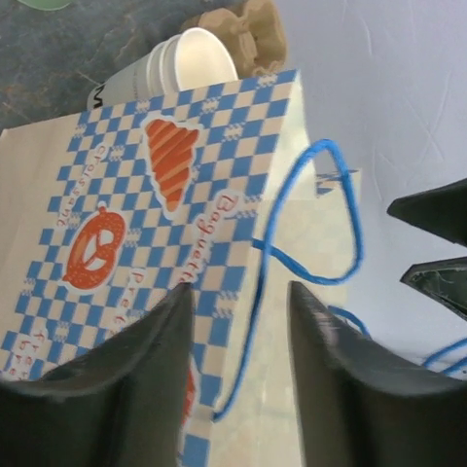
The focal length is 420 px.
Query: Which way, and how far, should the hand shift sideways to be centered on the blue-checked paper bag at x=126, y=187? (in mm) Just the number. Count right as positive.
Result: -68
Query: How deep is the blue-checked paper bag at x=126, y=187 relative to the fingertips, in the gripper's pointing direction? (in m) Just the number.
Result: 0.103
